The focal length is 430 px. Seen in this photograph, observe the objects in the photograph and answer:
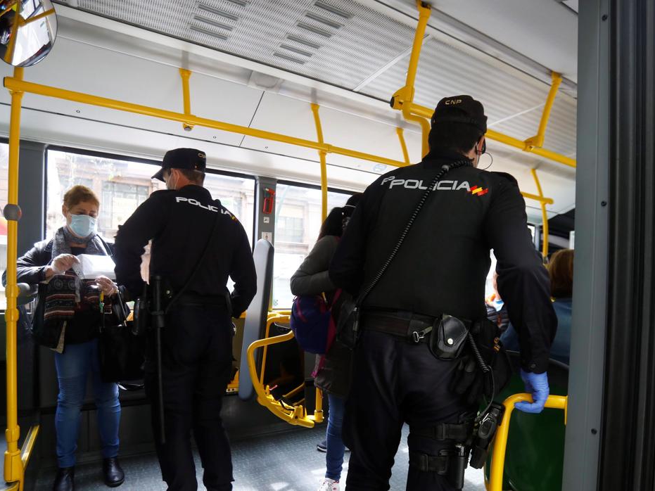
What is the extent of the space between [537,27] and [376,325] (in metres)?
1.99

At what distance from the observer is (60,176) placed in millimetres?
3614

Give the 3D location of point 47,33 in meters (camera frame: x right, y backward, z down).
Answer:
(-1.24, -1.92, -0.94)

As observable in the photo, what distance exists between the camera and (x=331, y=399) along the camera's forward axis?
252 cm

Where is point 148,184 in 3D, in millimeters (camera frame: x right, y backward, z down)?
(-1672, -4028, -568)

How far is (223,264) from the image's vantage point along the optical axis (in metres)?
2.39

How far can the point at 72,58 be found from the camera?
260 cm

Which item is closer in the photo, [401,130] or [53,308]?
[53,308]

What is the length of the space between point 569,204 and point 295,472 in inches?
198

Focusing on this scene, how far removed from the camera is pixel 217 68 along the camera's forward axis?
9.38 feet

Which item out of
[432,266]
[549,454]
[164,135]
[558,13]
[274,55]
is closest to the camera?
[432,266]

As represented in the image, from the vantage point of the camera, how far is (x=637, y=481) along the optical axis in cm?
111

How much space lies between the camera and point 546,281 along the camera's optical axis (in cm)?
136

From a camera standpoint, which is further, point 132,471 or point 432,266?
point 132,471

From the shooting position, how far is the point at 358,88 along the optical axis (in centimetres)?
307

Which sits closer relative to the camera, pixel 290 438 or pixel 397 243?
pixel 397 243

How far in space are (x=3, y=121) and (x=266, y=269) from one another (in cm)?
213

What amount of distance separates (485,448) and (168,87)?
9.33 feet

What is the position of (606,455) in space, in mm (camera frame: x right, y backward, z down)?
(747, -1147, 562)

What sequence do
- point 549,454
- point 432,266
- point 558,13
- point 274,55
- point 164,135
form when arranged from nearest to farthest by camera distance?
point 432,266, point 549,454, point 558,13, point 274,55, point 164,135

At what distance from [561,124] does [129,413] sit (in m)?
4.38

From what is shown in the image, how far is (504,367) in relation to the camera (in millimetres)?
1509

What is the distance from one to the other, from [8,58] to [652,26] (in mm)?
2308
